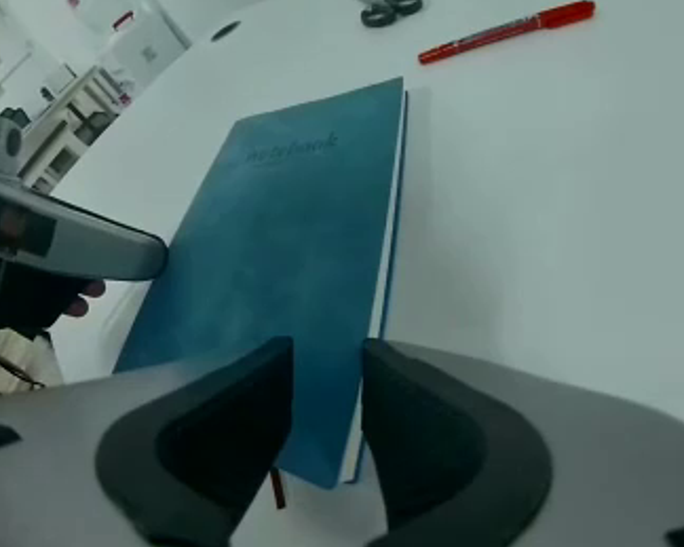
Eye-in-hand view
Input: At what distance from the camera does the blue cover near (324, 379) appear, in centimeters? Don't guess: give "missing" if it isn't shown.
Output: 13.0
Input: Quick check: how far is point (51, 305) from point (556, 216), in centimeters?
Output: 26.3
